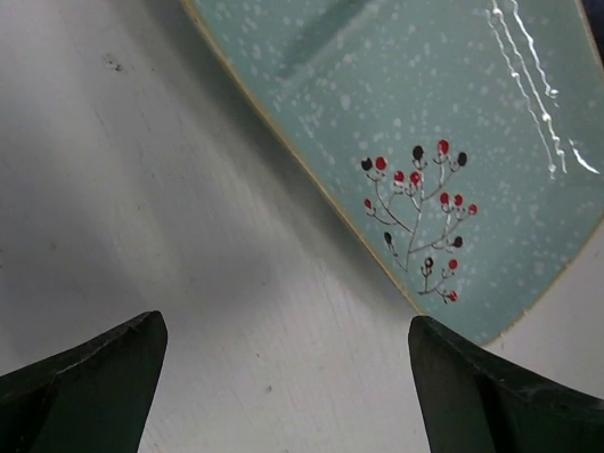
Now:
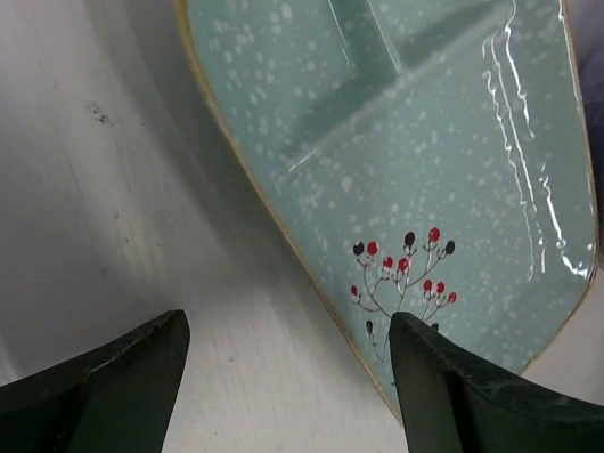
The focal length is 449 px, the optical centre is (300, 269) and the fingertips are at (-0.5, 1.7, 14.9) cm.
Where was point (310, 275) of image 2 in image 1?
[320, 186]
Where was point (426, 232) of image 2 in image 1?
[434, 144]
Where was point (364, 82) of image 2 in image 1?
[347, 2]
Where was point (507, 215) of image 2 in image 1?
[518, 121]
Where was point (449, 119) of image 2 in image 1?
[440, 29]
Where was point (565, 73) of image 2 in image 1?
out of view
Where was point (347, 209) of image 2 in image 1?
[349, 126]
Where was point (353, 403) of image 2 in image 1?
[388, 321]
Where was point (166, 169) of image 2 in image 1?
[179, 108]
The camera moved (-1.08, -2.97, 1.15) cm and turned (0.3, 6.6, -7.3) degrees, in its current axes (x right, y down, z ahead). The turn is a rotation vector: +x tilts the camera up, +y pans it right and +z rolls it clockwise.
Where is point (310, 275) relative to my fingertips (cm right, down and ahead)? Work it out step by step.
In image 1: (320, 186)
Lens distortion: small
Corrected for the turn = (320, 186) rotated by (-0.3, -6.6, 7.3) degrees = (279, 188)
Shift in y = 188 - 275 = -87 px
Pixels from centre = 188 - 269 = -81 px
Depth = (focal length × move down - pixels from centre × move ahead) / shift = (449 × (-2.97) - (-81) × 1.15) / (-87) = (-1333.53 - (-93.15)) / (-87) = -1240.38 / (-87) = 14.3 cm
Right of the camera = (x - centre x) × depth / focal length = (310 - 300) × 14.3 / 449 = 0.3 cm
Down from the camera = (y - centre y) × depth / focal length = (275 - 269) × 14.3 / 449 = 0.2 cm
Offset = (right, down, depth) - fingertips = (0.3, 0.2, 14.3) - (-0.5, 1.7, 14.9) = (0.8, -1.5, -0.6) cm
Between the fingers? maybe
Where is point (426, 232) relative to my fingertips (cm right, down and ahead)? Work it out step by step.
In image 1: (434, 144)
Lens distortion: small
Corrected for the turn = (434, 144) rotated by (-0.3, -6.6, 7.3) degrees = (393, 164)
Shift in y = 164 - 232 = -68 px
Pixels from centre = 164 - 269 = -105 px
Depth = (focal length × move down - pixels from centre × move ahead) / shift = (449 × (-2.97) - (-105) × 1.15) / (-68) = (-1333.53 - (-120.75)) / (-68) = -1212.78 / (-68) = 17.8 cm
Right of the camera = (x - centre x) × depth / focal length = (426 - 300) × 17.8 / 449 = 5.0 cm
Down from the camera = (y - centre y) × depth / focal length = (232 - 269) × 17.8 / 449 = -1.5 cm
Offset = (right, down, depth) - fingertips = (5.0, -1.5, 17.8) - (-0.5, 1.7, 14.9) = (5.5, -3.2, 2.9) cm
Between the fingers? no
